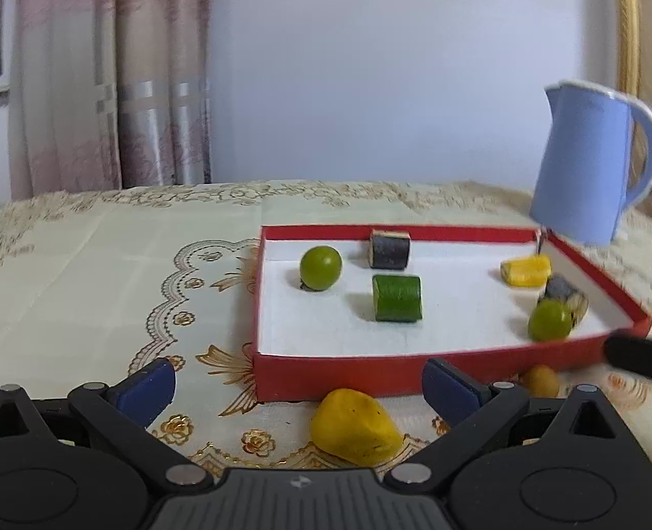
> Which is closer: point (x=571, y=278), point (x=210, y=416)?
Point (x=210, y=416).
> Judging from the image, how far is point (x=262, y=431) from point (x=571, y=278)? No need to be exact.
33cm.
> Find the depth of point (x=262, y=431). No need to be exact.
19cm.
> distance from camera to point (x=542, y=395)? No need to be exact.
20cm.
